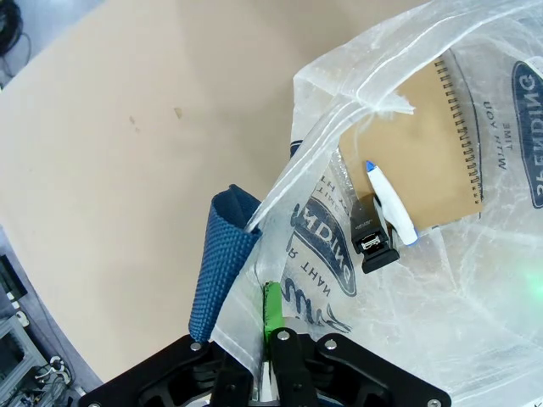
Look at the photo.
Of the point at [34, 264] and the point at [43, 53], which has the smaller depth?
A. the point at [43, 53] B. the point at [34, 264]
A
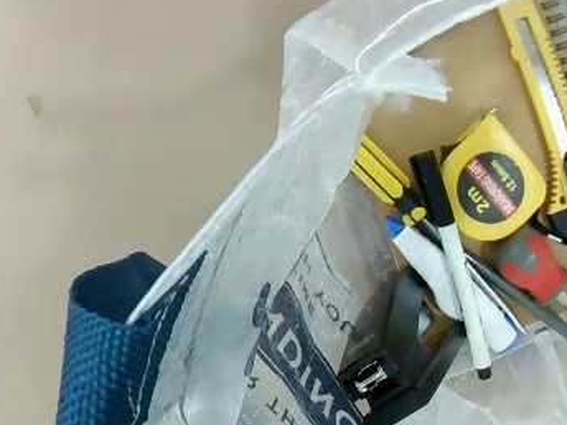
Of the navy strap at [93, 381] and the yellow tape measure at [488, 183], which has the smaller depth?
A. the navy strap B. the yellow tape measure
A
